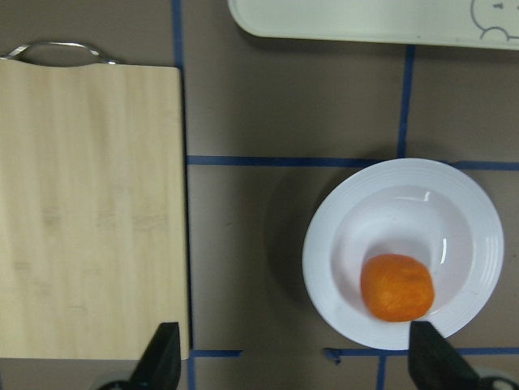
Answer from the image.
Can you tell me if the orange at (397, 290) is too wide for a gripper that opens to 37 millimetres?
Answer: yes
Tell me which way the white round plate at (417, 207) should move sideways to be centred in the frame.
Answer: left
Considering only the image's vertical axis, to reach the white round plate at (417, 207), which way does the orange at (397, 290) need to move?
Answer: up
